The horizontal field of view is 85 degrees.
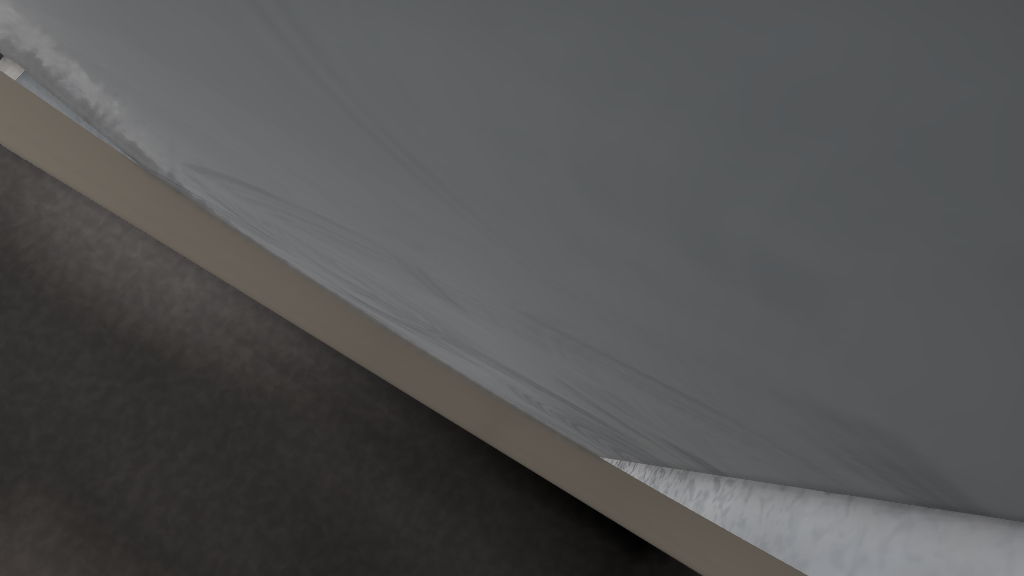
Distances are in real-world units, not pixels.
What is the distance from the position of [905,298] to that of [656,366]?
344 millimetres

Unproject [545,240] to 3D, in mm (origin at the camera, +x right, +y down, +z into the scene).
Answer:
(27, -39, 460)

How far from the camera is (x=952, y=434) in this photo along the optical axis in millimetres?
372

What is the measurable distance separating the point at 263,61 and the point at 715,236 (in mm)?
372

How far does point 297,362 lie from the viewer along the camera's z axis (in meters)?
2.29

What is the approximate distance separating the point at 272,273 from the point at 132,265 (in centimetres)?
281.2

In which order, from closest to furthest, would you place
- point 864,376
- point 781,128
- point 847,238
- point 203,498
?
point 781,128 → point 847,238 → point 864,376 → point 203,498

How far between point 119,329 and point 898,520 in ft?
8.61

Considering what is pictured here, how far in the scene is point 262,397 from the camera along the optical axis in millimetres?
2248

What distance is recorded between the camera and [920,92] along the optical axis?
0.18 m

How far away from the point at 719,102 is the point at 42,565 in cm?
278.0

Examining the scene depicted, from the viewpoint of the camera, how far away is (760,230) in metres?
0.29

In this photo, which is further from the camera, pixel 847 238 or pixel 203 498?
pixel 203 498

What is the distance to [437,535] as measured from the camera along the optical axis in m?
2.15

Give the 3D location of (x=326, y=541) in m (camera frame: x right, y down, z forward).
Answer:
(-0.700, 0.957, 2.127)

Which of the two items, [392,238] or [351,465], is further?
[351,465]

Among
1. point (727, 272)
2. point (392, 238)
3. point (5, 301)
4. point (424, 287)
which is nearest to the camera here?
point (727, 272)

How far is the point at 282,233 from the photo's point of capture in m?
1.30

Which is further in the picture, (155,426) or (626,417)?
(155,426)

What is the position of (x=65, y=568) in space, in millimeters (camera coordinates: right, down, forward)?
(-1628, 1022, 2054)

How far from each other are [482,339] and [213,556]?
171.2 centimetres

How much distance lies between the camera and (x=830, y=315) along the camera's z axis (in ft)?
1.06

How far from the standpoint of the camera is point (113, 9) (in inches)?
21.15
